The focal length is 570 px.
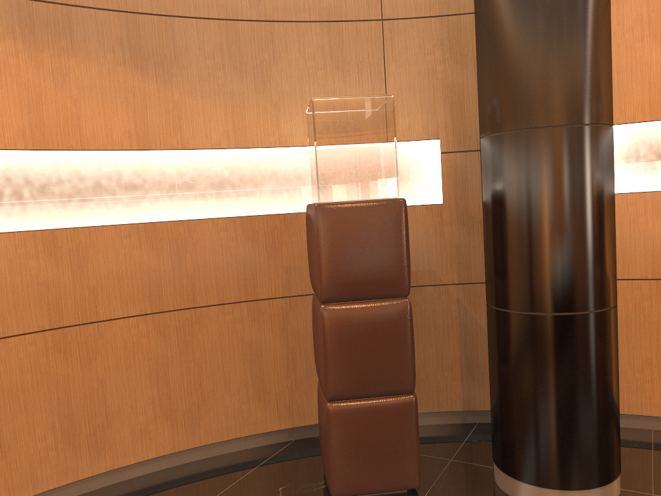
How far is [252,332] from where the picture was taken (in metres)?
3.49

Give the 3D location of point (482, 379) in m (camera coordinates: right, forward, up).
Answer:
(0.98, 3.68, -0.84)

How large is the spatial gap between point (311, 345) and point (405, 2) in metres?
2.20

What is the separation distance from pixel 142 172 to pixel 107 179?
190mm

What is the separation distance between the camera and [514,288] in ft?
8.81

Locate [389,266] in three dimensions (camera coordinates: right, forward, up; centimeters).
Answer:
(29, 277, -9)

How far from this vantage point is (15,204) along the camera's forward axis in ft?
9.32

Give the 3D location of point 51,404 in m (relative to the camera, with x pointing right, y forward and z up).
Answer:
(-1.44, 2.96, -0.81)

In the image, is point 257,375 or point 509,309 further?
point 257,375

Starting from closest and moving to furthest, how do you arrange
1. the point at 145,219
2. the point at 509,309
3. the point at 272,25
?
1. the point at 509,309
2. the point at 145,219
3. the point at 272,25

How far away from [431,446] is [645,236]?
1.78 m

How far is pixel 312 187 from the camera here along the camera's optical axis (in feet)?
10.1

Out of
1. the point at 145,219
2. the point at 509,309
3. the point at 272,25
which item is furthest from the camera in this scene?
the point at 272,25

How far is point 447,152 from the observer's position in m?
3.59

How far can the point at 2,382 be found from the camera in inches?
111

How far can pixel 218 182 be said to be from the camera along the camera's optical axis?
133 inches

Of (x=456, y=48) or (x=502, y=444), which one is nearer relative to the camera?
(x=502, y=444)

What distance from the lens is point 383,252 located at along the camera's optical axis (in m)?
2.76

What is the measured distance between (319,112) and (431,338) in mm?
1706

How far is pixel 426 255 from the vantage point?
3.64 metres

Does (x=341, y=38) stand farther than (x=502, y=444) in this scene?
Yes

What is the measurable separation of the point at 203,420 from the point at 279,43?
2.29 m

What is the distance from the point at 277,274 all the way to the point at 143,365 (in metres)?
0.93
